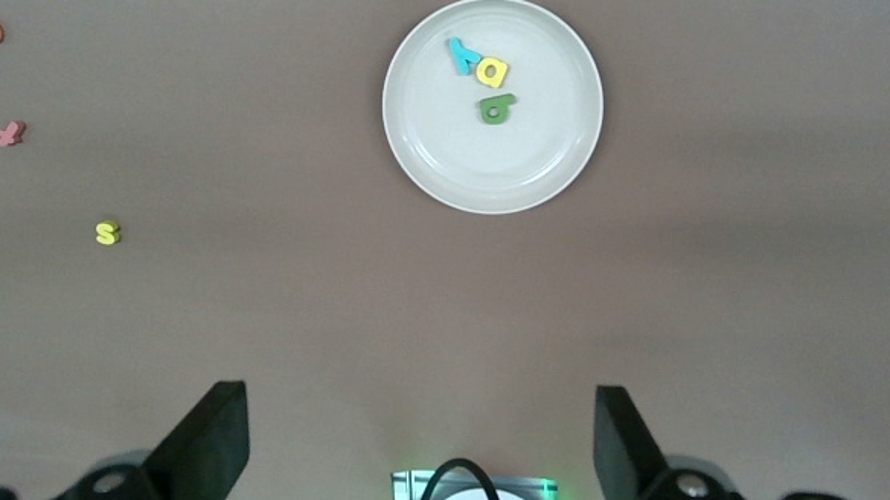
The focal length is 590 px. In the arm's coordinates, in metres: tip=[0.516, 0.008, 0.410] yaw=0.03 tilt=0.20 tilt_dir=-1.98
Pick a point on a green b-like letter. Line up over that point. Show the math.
Green b-like letter: pixel (494, 108)
Spot straight below the gripper: (486, 120)
Error right in the picture ~ 0.007 m
Error up in the picture ~ 0.011 m
Picture right, in the arm's axes = (cos(yaw), sin(yaw)) = (cos(0.03), sin(0.03)) = (1.000, 0.030)
Picture up, in the arm's axes = (-sin(yaw), cos(yaw)) = (-0.030, 1.000)
Move = error right * picture right + error up * picture up = 0.007 * (1.000, 0.030) + 0.011 * (-0.030, 1.000) = (0.007, 0.011) m
New position = tip + move = (0.516, 0.008) + (0.007, 0.011) = (0.523, 0.019) m
Distance to move = sqrt(0.007**2 + 0.011**2) = 0.013 m
Already lined up (within 0.02 m)? 0.013 < 0.02, so yes
